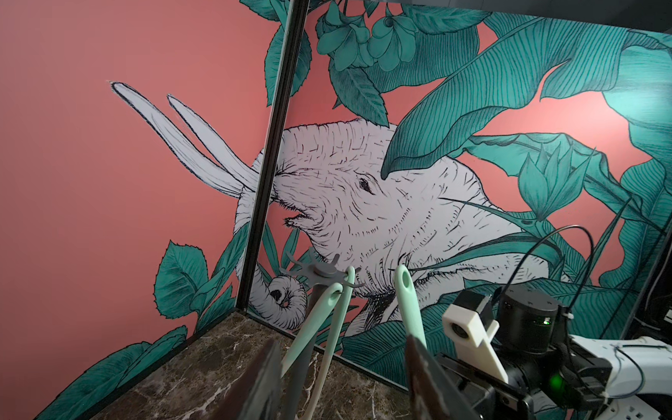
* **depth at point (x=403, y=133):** 28 inches
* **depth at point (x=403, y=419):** 25 inches
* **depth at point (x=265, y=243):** 35 inches
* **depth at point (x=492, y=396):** 10 inches
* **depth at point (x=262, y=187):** 33 inches
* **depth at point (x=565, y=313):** 12 inches
